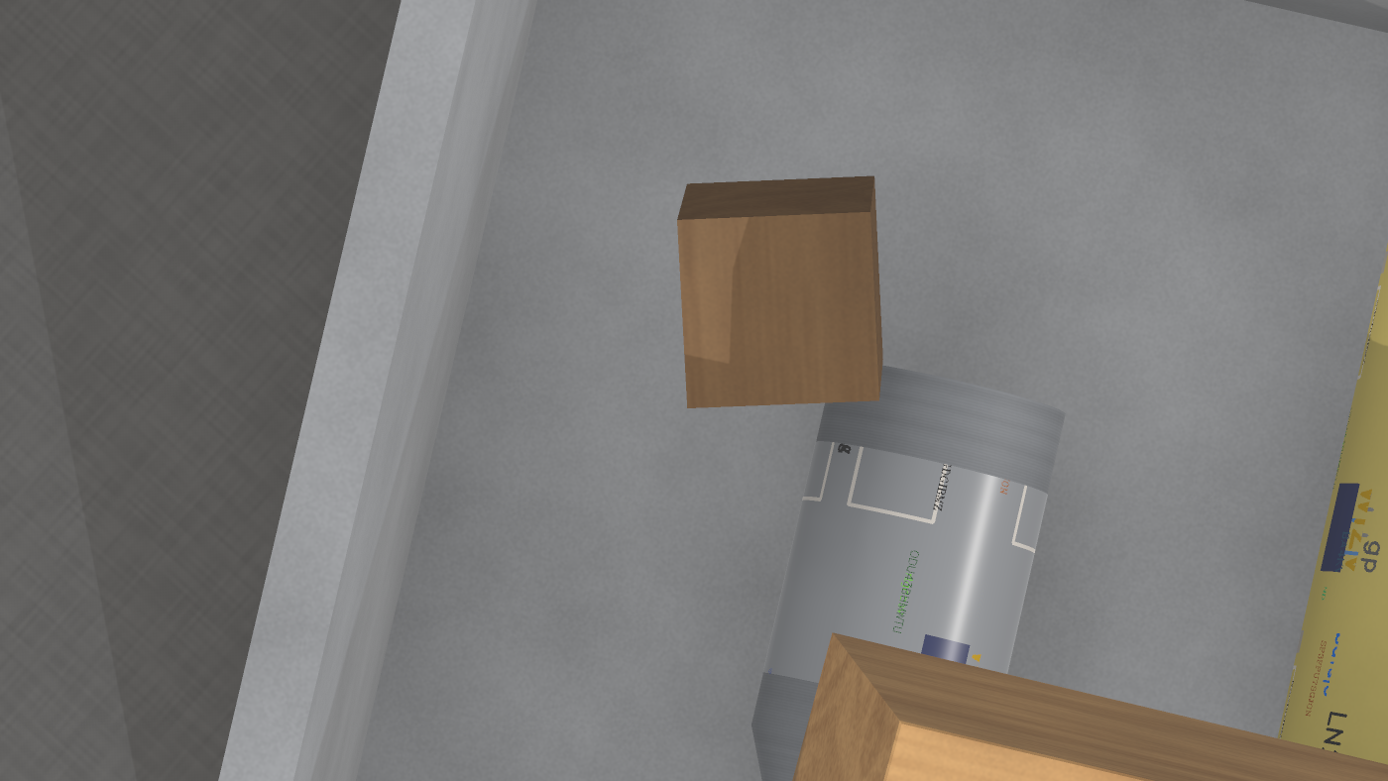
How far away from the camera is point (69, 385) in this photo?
1.12 metres

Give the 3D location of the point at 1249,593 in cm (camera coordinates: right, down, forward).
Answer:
(10.2, 3.7, 111.0)

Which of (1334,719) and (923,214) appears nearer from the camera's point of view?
(1334,719)

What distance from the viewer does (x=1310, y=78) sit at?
1116 millimetres

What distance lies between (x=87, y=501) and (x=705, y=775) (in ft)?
0.41

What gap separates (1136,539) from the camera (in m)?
1.11

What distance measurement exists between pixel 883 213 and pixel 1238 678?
10.8cm

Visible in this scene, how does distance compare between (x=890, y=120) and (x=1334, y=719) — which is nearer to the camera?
(x=1334, y=719)

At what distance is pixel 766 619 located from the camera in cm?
111.0

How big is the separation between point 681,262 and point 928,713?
120 millimetres

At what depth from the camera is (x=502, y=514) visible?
3.645 feet

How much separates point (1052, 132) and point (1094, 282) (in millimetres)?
29

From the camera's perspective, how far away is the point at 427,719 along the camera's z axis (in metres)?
1.11

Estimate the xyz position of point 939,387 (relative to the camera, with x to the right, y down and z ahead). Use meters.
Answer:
(0.044, -0.001, 1.070)

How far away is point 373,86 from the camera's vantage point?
1.12 m

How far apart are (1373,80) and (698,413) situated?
140 millimetres

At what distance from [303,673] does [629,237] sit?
193 millimetres

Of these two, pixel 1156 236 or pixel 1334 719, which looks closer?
pixel 1334 719

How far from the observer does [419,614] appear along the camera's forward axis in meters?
1.11

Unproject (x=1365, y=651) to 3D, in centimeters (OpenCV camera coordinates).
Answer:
(11.6, 4.5, 104.3)

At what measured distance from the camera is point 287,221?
111.8cm
